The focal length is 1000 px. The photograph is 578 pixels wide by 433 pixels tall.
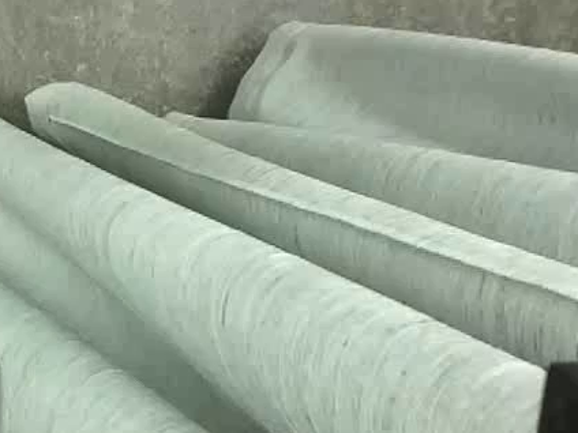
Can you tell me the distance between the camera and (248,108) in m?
1.52

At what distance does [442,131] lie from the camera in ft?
4.02

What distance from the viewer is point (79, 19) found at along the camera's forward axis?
146.0 cm

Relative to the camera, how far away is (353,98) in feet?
4.57

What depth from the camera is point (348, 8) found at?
165.7 centimetres

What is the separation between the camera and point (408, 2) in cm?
170.5

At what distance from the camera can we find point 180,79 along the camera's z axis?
1545 mm

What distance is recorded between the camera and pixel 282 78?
149.4 centimetres

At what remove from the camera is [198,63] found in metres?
1.55
